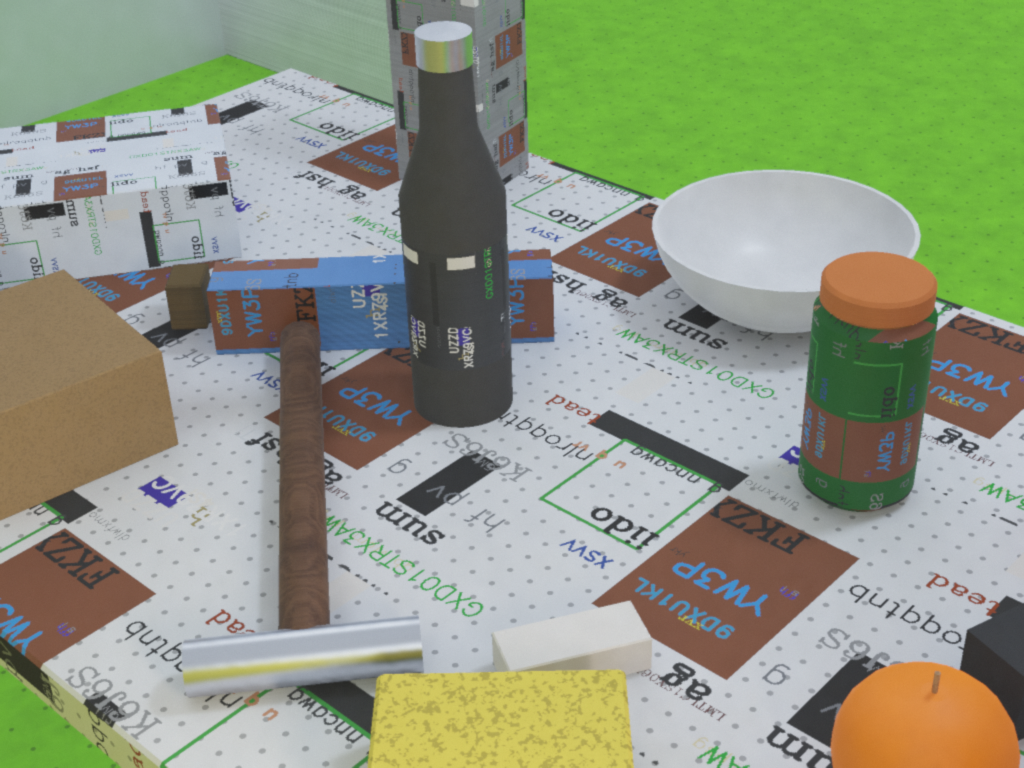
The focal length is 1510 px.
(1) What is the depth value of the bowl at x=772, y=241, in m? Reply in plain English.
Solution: It's about 1.038 m away.
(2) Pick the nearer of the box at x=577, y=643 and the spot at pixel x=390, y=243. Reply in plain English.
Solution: The box at x=577, y=643 is closer.
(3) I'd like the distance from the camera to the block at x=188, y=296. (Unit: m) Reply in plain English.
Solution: The block at x=188, y=296 sits about 0.975 m away.
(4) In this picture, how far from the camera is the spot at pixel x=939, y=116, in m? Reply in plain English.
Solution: Estimated at 3.323 m.
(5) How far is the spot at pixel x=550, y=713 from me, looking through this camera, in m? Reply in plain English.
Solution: Depth: 0.637 m.
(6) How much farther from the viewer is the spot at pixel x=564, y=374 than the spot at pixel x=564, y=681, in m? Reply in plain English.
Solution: Just about 0.280 m.
